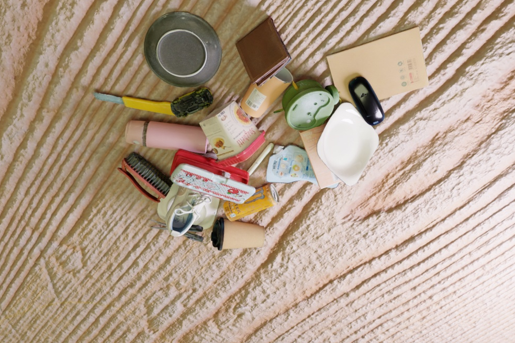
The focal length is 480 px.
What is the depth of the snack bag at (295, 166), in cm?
123.6
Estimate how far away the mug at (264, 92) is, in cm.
110.4
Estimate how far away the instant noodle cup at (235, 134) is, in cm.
114.2
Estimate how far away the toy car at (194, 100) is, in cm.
114.5
